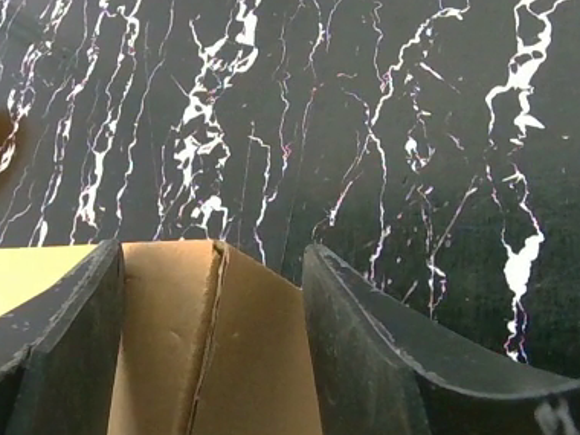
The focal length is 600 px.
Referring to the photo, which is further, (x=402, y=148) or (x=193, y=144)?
(x=193, y=144)

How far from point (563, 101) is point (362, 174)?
4.06 inches

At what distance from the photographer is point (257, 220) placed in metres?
0.36

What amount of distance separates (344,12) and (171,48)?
156 mm

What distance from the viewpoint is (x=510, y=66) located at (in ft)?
1.01

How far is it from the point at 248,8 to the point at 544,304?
28.7cm

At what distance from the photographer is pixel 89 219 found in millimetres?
453

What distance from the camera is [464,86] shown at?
31.9cm

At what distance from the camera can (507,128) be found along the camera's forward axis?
0.981 ft

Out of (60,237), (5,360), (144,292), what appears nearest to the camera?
(5,360)

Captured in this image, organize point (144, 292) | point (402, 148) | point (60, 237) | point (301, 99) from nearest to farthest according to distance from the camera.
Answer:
point (144, 292), point (402, 148), point (301, 99), point (60, 237)

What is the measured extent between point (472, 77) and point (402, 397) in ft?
0.90

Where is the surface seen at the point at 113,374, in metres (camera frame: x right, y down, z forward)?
(-0.038, 0.034, 0.126)

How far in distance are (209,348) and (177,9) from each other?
0.41m

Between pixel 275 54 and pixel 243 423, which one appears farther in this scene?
pixel 275 54

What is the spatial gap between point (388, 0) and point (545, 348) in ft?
0.71

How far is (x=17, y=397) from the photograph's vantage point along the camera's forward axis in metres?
0.07

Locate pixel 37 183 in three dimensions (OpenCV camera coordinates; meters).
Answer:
(-0.225, -0.030, 0.512)

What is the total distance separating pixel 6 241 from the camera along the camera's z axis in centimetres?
50.8

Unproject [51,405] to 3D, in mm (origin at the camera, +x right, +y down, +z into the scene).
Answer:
(-33, 26, 81)

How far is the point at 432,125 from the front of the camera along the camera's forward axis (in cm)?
32.1

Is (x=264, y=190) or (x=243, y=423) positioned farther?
(x=264, y=190)

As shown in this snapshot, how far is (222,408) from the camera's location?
0.13 meters
